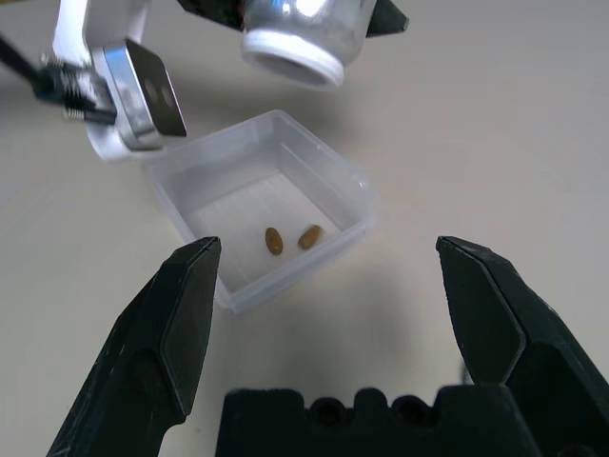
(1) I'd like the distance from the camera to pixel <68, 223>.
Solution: About 0.266 meters.
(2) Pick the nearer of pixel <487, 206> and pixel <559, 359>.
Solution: Pixel <559, 359>.
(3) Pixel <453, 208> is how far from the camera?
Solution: About 0.250 meters.
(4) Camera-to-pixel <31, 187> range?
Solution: About 0.299 meters.
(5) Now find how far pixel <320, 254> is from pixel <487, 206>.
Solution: About 0.121 meters.
